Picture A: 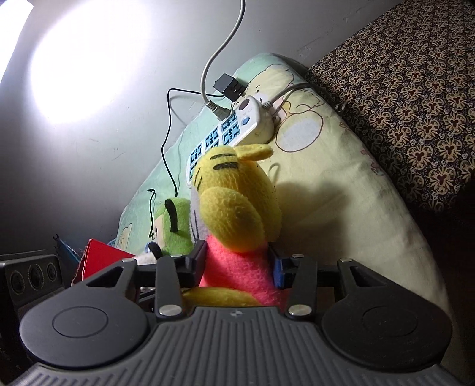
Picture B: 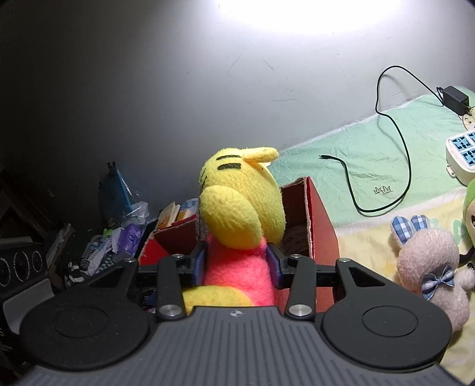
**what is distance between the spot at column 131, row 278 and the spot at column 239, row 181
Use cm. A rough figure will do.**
7

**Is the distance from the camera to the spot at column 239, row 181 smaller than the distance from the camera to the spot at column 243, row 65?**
Yes.

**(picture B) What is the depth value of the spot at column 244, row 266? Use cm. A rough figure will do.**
10

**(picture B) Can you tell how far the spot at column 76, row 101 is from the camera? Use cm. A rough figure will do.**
65

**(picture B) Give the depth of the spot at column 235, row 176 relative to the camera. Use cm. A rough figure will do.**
12

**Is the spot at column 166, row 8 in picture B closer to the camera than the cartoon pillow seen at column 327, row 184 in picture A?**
No.

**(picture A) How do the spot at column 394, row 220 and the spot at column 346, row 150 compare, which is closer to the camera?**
spot at column 394, row 220

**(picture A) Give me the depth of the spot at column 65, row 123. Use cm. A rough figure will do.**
51

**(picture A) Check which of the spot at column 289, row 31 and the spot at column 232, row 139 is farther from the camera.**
spot at column 289, row 31

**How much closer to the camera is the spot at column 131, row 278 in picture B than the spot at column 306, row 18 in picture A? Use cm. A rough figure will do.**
34

